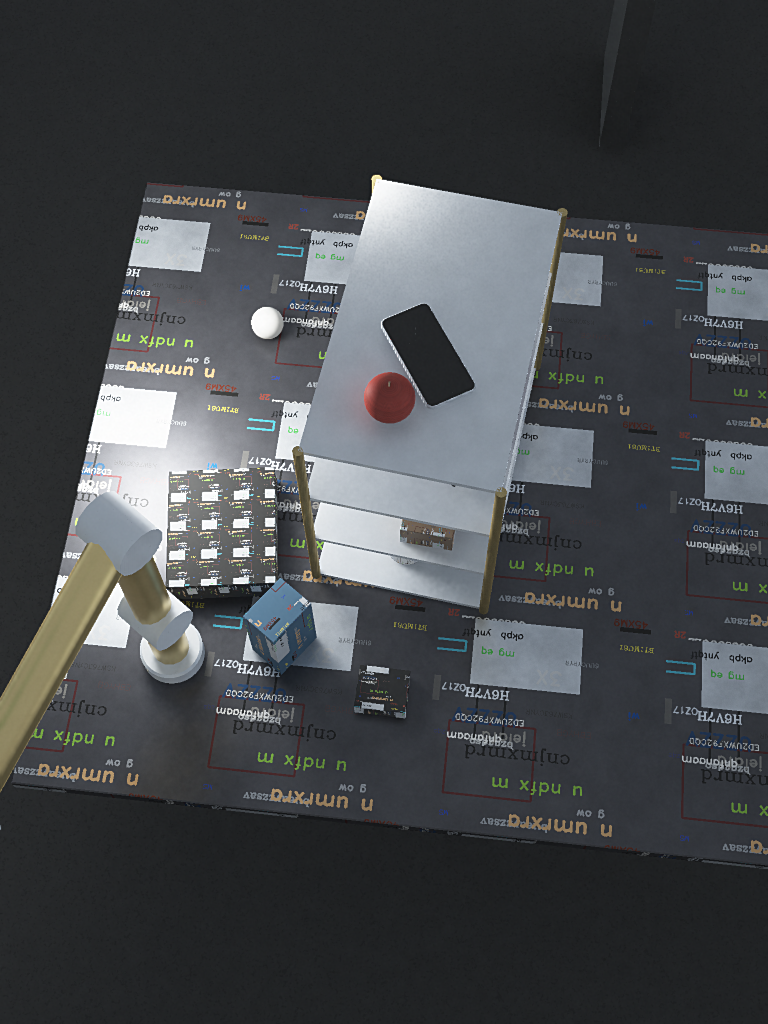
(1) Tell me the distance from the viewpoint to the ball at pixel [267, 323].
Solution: approximately 2.42 m
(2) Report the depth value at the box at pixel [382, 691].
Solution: approximately 2.16 m
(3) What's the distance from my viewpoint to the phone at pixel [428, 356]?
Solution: approximately 1.92 m
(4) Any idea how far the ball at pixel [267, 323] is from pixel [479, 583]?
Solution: approximately 0.60 m
